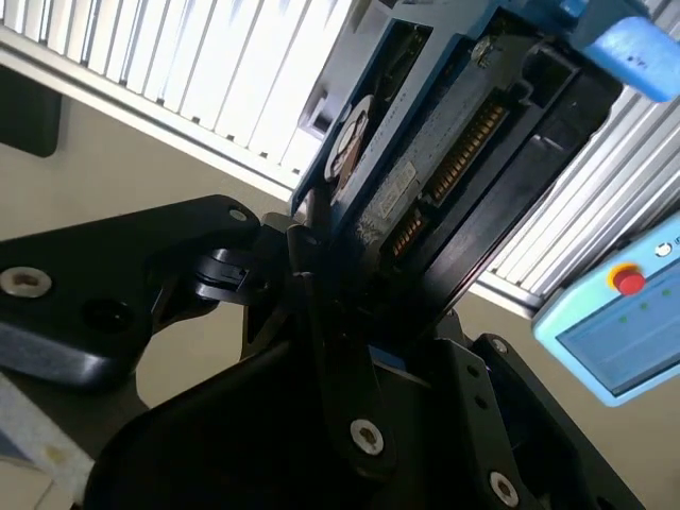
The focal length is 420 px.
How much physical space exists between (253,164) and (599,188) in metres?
0.393

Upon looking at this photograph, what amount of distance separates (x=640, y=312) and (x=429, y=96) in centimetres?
53.9

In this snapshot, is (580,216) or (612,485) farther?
(580,216)

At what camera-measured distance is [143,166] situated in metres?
1.326

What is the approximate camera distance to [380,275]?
11.1 centimetres

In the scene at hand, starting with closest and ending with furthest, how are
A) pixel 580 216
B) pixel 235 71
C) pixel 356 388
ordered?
1. pixel 356 388
2. pixel 235 71
3. pixel 580 216

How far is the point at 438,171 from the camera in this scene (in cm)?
10.4

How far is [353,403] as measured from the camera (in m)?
0.072

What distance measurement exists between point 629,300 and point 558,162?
51.7 centimetres

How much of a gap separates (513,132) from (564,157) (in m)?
0.012

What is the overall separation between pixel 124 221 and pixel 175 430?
0.156 feet

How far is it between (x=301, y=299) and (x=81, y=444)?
0.161ft

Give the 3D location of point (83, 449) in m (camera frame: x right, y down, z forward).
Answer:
(-0.035, 0.027, 0.057)

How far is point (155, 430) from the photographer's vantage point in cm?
6.0

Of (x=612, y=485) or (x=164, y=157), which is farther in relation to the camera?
(x=164, y=157)

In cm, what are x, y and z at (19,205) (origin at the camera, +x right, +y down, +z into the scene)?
(-110.1, -16.4, 144.0)

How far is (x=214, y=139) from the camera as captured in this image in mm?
465

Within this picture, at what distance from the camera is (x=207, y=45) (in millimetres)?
418

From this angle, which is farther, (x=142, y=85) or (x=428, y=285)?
(x=142, y=85)

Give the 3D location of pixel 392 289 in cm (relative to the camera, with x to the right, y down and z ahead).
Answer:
(1.4, 1.0, 11.2)

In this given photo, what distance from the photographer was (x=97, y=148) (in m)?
1.307

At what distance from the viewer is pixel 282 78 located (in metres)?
0.430

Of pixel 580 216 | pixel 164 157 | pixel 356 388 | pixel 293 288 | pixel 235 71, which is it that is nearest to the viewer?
pixel 356 388
